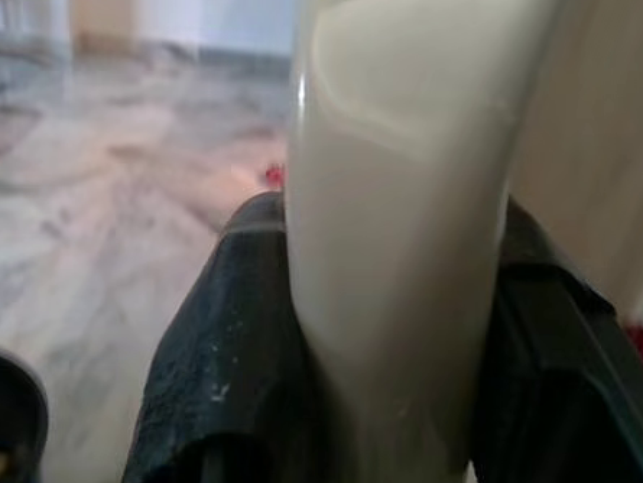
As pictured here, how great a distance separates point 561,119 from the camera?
2.663 feet

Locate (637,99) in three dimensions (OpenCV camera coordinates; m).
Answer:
(0.430, -0.194, 0.803)

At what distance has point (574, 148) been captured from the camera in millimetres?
832

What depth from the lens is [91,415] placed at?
944mm

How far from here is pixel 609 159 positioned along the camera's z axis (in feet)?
2.76

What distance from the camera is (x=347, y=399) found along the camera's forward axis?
66mm

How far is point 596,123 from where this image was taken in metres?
0.82

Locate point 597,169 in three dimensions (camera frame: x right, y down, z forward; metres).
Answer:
(0.396, -0.103, 0.850)

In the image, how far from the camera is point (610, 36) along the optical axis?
77.0cm

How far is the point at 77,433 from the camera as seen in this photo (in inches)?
35.81

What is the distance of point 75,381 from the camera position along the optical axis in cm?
100.3

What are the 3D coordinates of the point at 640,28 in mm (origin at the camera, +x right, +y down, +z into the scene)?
(417, -279, 768)
